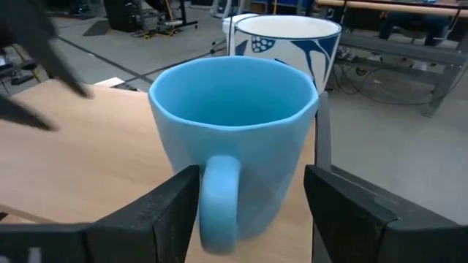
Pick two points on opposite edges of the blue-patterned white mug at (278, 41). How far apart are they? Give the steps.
Physical size ≈ 8.0 cm
Endpoints: (235, 27), (333, 60)
Size in the image = √((333 − 235)² + (60 − 27)²) = 103 px
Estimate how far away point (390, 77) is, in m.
2.656
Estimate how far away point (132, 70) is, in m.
2.881
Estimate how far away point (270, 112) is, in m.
0.150
